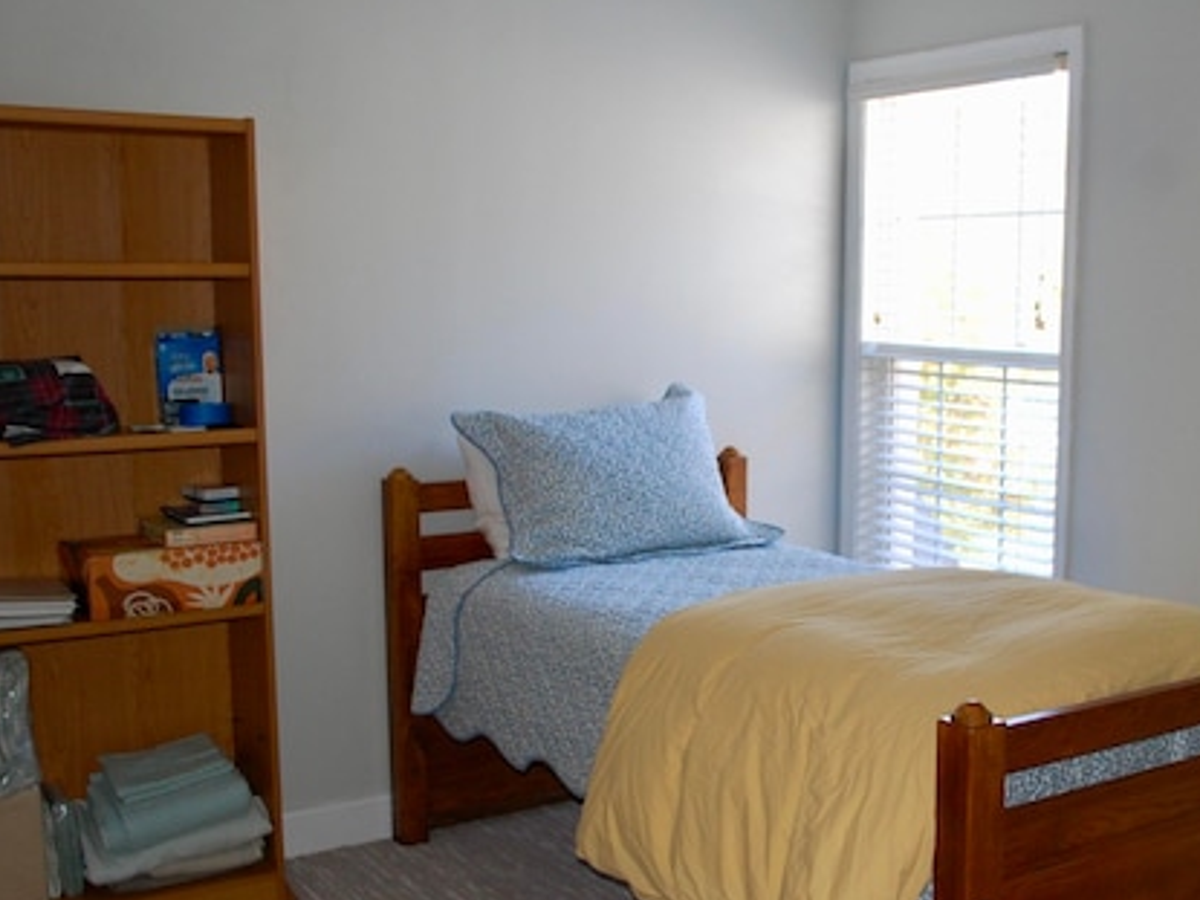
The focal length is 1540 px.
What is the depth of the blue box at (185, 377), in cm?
344.3
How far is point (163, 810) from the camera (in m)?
3.365
